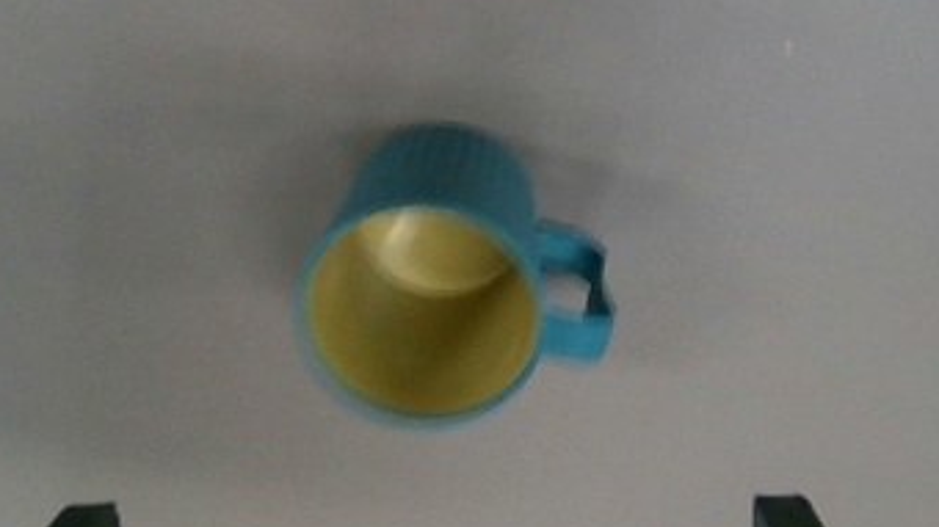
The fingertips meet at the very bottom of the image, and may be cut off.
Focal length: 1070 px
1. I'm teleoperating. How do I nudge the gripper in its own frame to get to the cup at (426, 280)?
Left 2.1 cm, down 3.6 cm and forward 27.9 cm.
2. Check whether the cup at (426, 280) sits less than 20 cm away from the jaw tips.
No.
